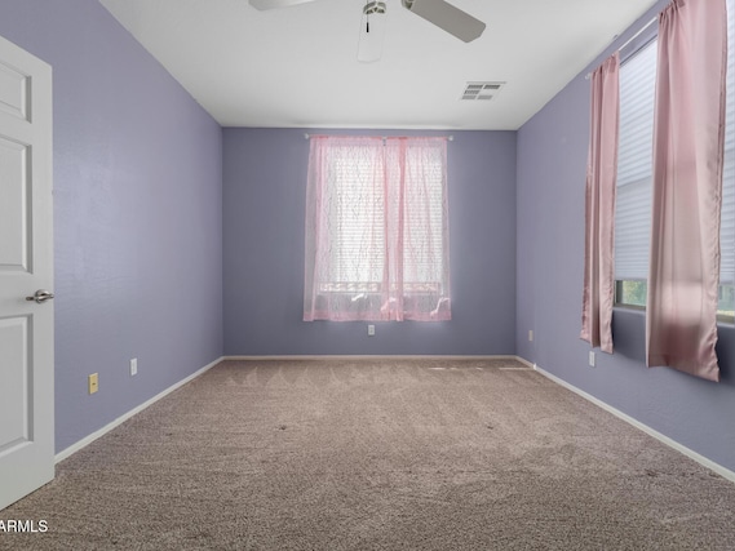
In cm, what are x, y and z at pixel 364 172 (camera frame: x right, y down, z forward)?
(-3, -113, 460)

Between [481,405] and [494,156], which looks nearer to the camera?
[481,405]

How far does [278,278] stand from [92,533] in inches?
129

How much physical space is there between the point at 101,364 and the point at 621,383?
3332 millimetres

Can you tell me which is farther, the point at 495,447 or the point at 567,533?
the point at 495,447

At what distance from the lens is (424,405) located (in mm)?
3090

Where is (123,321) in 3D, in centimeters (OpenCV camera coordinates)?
(-161, 31, 278)

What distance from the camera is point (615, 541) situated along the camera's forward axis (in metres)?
1.52

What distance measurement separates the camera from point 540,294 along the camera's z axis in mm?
4141

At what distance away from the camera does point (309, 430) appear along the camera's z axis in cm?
260

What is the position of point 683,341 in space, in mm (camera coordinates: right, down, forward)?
(1633, 340, 2157)

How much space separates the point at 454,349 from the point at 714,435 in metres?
2.79

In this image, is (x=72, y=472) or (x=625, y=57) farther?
(x=625, y=57)

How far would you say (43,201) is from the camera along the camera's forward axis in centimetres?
191

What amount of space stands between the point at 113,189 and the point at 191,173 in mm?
1305

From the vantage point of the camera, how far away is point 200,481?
6.41 ft

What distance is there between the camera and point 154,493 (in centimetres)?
185

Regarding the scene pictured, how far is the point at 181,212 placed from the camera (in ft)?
12.1

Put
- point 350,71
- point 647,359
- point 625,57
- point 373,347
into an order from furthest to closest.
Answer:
point 373,347 → point 350,71 → point 625,57 → point 647,359

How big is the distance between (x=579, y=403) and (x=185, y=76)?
4.05 m

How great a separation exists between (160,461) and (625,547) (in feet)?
6.90

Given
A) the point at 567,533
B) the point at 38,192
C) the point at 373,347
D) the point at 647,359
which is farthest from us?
the point at 373,347

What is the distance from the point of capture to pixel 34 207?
1853 millimetres
